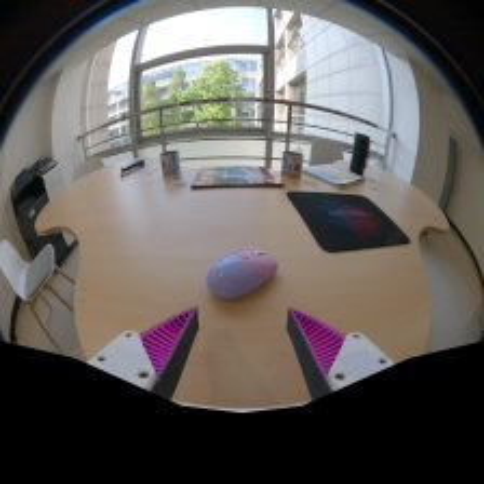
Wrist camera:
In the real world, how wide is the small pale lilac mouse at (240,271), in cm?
6 centimetres

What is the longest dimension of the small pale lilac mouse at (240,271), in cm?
8 centimetres

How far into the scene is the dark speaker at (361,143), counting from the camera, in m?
0.65 metres

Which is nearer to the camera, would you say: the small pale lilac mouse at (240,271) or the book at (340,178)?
The small pale lilac mouse

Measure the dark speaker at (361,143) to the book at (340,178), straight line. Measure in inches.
11 inches

